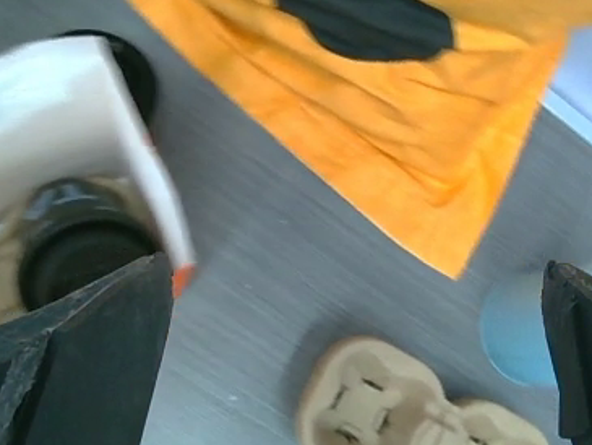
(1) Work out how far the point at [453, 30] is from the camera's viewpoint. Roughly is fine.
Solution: 44 cm, roughly.
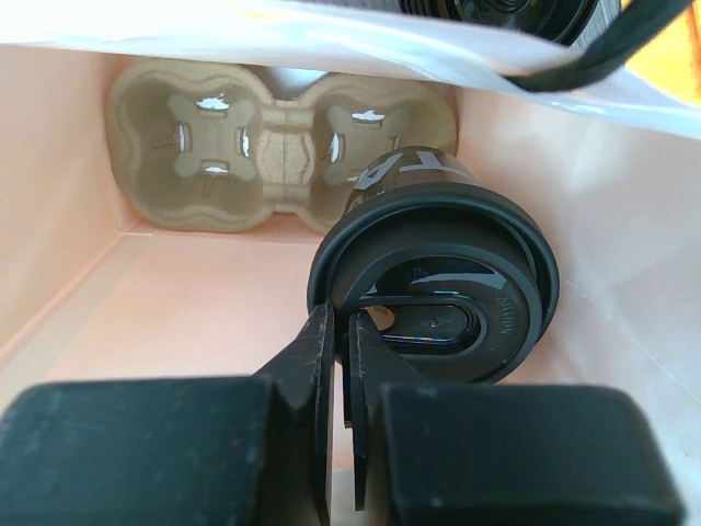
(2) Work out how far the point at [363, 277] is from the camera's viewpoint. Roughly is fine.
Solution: 13 cm, roughly.
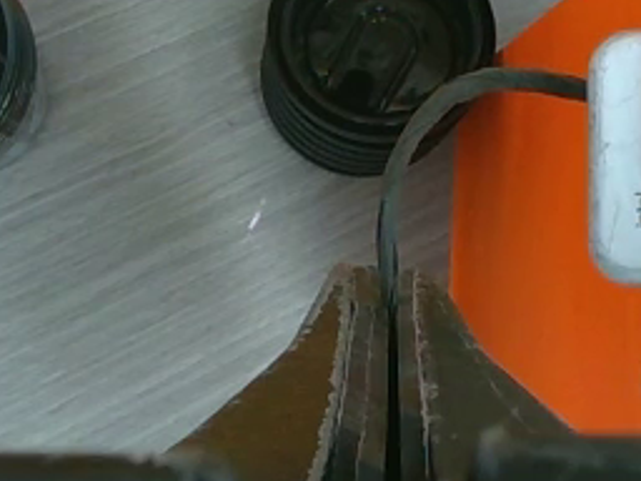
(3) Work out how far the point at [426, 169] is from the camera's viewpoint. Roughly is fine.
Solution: 46 cm, roughly.
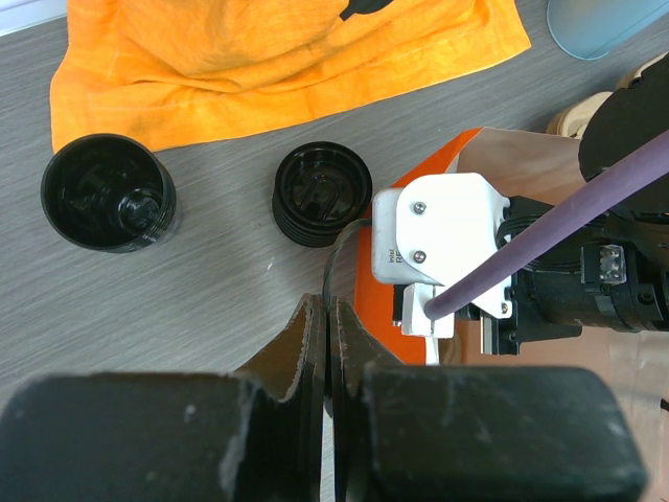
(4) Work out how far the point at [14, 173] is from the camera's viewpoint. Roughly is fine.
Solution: 41 cm, roughly.
